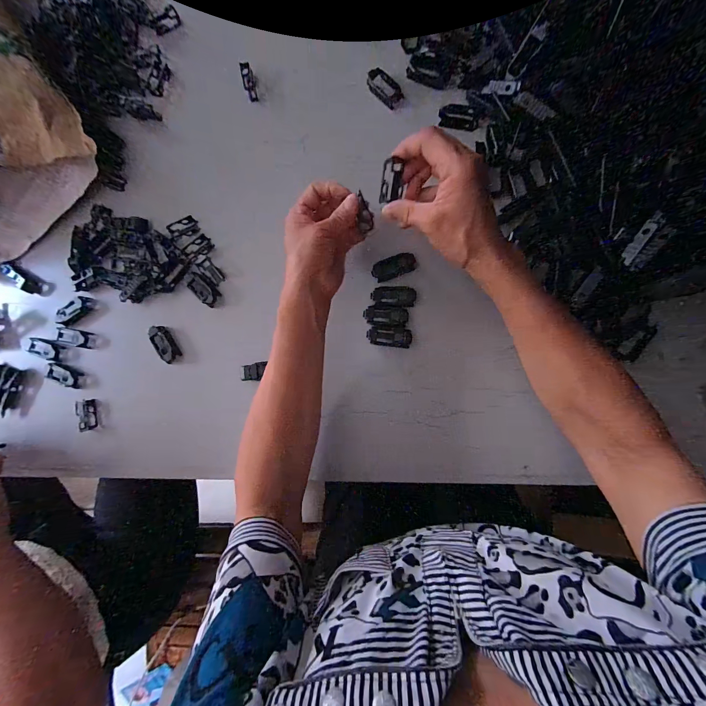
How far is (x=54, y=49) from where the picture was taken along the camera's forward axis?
42.3 centimetres

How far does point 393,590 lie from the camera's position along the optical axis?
0.229 metres

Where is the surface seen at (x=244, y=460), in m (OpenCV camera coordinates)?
(-0.102, 0.101, 0.299)

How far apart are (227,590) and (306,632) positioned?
6.5 cm

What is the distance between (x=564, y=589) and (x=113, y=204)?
0.623 m

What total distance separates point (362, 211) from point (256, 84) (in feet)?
0.834

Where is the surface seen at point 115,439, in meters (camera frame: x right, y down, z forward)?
(-0.309, 0.113, 0.412)

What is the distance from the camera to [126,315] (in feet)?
1.350

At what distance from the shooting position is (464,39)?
1.189 ft

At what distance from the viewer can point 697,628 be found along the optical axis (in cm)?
17.4

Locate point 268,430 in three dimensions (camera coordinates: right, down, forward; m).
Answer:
(-0.080, 0.073, 0.298)

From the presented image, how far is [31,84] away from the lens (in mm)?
370

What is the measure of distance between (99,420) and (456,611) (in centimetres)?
45.8

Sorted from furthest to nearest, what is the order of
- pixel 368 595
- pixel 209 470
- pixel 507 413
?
pixel 209 470
pixel 507 413
pixel 368 595

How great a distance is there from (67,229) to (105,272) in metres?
0.091

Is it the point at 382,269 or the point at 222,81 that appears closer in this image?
the point at 382,269

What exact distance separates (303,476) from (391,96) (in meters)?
0.453

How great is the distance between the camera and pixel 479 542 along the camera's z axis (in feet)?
0.859

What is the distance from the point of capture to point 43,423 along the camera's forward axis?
16.76 inches

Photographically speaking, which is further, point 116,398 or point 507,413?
point 116,398

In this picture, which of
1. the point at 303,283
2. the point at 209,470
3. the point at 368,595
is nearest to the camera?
the point at 368,595

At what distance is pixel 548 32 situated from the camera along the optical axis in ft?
1.016

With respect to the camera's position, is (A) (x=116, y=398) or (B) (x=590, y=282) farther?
(A) (x=116, y=398)
